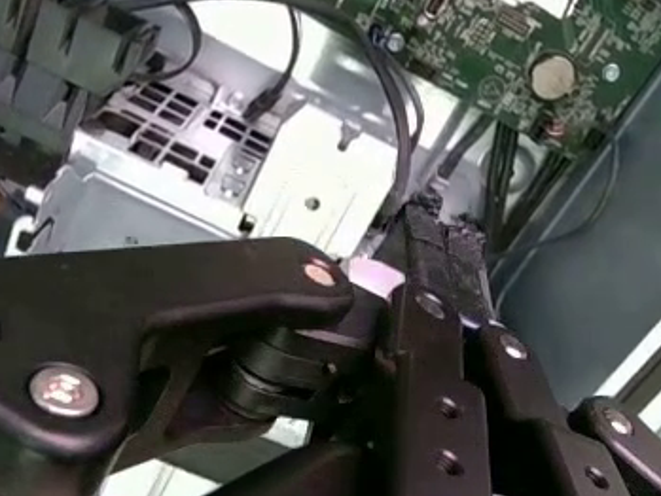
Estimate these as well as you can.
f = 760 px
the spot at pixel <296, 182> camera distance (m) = 0.300
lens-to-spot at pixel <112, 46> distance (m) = 0.288
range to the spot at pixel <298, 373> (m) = 0.109
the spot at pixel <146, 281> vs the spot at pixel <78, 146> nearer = spot at pixel <146, 281>
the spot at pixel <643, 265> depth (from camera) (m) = 0.274
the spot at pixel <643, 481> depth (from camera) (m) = 0.104
